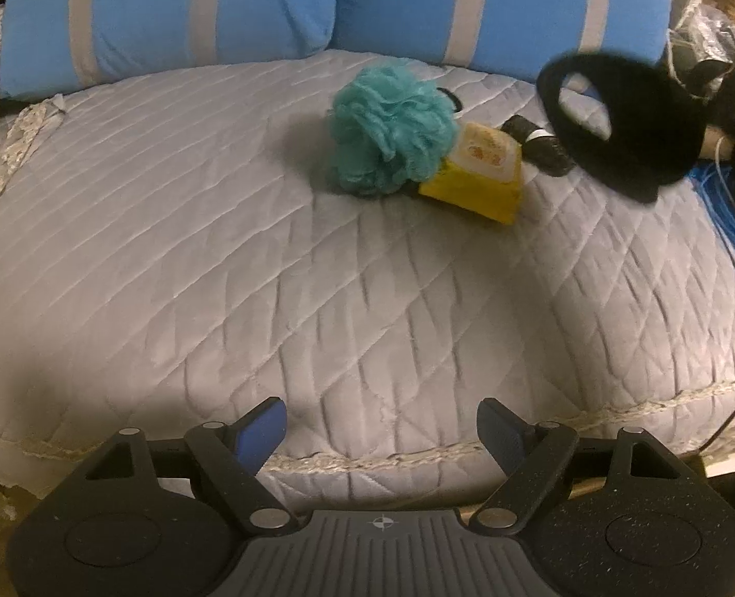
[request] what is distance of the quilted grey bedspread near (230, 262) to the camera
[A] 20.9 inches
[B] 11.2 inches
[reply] B
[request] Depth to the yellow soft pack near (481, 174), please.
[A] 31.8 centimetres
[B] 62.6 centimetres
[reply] A
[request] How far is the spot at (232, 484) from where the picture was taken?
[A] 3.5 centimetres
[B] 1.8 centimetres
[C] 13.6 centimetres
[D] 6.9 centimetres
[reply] D
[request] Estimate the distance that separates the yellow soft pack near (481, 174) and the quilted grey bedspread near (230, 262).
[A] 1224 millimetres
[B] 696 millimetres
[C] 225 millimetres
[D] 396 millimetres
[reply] C
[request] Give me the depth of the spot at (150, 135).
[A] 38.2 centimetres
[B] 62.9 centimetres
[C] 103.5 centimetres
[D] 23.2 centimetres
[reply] A
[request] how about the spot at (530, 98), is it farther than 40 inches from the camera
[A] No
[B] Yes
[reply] A
